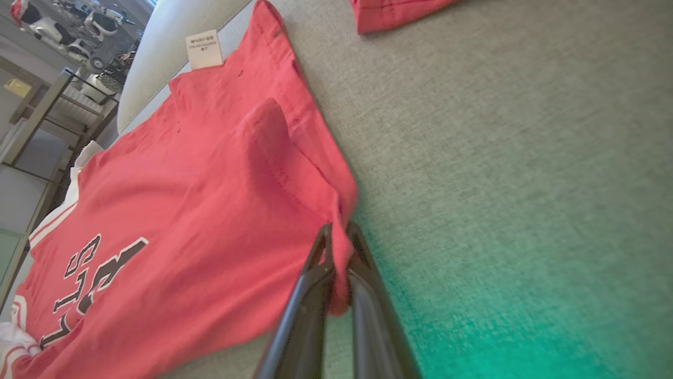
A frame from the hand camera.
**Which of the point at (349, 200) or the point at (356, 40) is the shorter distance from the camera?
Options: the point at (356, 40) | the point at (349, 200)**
the point at (349, 200)

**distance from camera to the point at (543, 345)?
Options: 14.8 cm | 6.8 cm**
6.8 cm

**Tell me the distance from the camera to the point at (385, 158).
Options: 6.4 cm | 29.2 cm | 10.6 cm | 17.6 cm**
10.6 cm

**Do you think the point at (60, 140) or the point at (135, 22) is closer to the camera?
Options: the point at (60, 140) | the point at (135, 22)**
the point at (60, 140)

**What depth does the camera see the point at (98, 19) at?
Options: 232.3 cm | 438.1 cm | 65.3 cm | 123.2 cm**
232.3 cm

